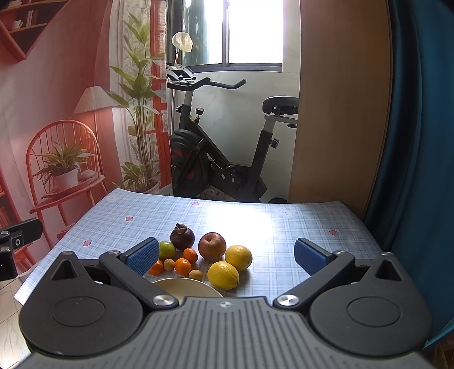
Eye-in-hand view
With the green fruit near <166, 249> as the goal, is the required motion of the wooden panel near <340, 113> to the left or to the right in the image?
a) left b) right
a
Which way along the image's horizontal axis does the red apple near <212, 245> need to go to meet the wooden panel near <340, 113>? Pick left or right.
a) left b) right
b
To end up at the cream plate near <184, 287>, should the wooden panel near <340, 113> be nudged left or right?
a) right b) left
b
